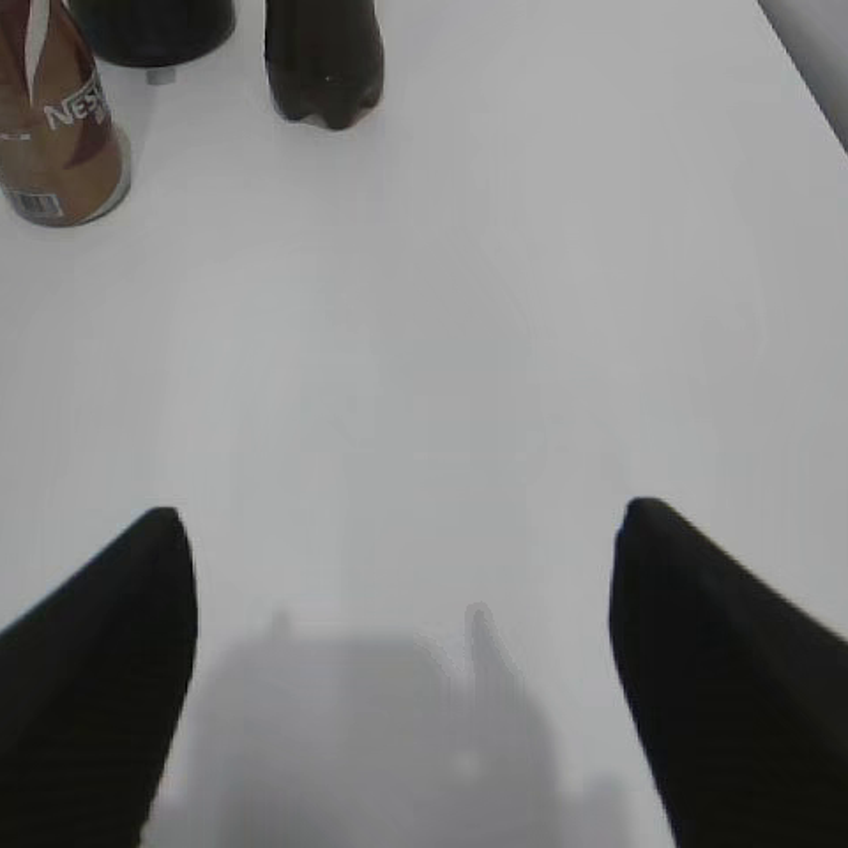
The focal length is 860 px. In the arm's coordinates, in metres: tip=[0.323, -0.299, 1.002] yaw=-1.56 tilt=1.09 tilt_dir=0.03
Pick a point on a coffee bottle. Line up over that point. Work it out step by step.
Coffee bottle: pixel (34, 115)
Spot straight below the gripper: (429, 828)
Gap right in the picture: about -0.147 m
Gap up in the picture: about 0.250 m
Picture right, in the arm's axes = (cos(yaw), sin(yaw)) = (cos(-1.56), sin(-1.56)) = (0.011, -1.000)
Picture up, in the arm's axes = (-sin(yaw), cos(yaw)) = (1.000, 0.011)
Move = gap right * picture right + gap up * picture up = -0.147 * (0.011, -1.000) + 0.250 * (1.000, 0.011) = (0.248, 0.150) m
Goal = tip + move = (0.323, -0.299) + (0.248, 0.150) = (0.571, -0.149) m
Length of the move = sqrt(0.248^2 + 0.150^2) = 0.290 m
Already lined up (within 0.02 m)? 0.290 >= 0.02, so no
